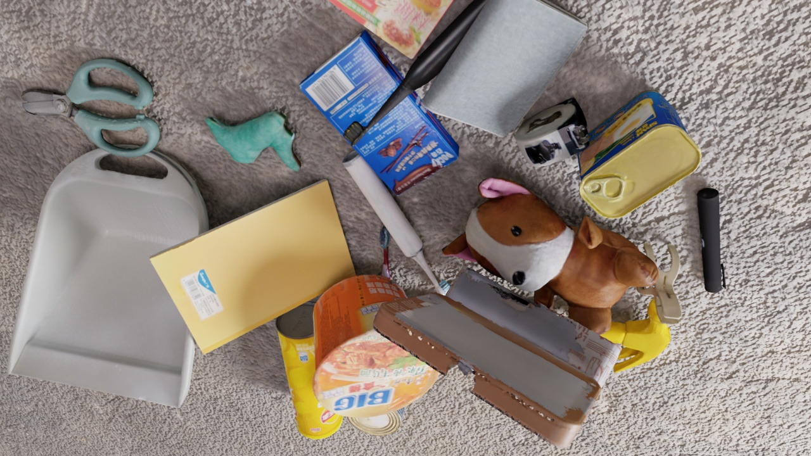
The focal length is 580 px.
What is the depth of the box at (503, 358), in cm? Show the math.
Edges: (383, 303), (588, 414)
Physical size ≈ 22.0 cm
Size in the image = √((588 - 383)² + (414 - 303)²) = 233 px
Depth = focal length × physical size / size in the image = 580 × 22.0 / 233 = 54.8 cm
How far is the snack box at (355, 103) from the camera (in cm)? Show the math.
Edges: (331, 57), (428, 176)
Physical size ≈ 15.8 cm
Size in the image = √((428 - 331)² + (176 - 57)²) = 154 px
Depth = focal length × physical size / size in the image = 580 × 15.8 / 154 = 59.5 cm
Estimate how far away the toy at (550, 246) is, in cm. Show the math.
Edges: (477, 188), (656, 280)
Physical size ≈ 21.2 cm
Size in the image = √((656 - 477)² + (280 - 188)²) = 201 px
Depth = focal length × physical size / size in the image = 580 × 21.2 / 201 = 61.2 cm
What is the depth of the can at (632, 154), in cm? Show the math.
Edges: (579, 193), (684, 126)
Physical size ≈ 11.6 cm
Size in the image = √((684 - 579)² + (193 - 126)²) = 125 px
Depth = focal length × physical size / size in the image = 580 × 11.6 / 125 = 53.8 cm
